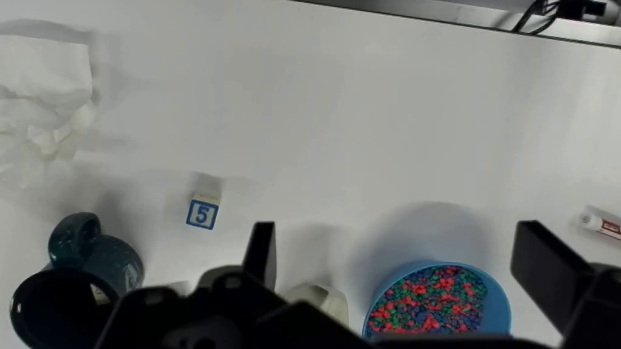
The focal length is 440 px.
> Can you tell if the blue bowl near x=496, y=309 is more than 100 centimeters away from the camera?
No.
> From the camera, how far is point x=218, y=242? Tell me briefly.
51.6 centimeters, roughly.
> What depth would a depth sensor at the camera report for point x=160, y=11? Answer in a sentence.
The camera is 44.5 centimeters from point x=160, y=11.
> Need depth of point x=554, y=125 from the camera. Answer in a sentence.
It's about 51.7 centimeters away.
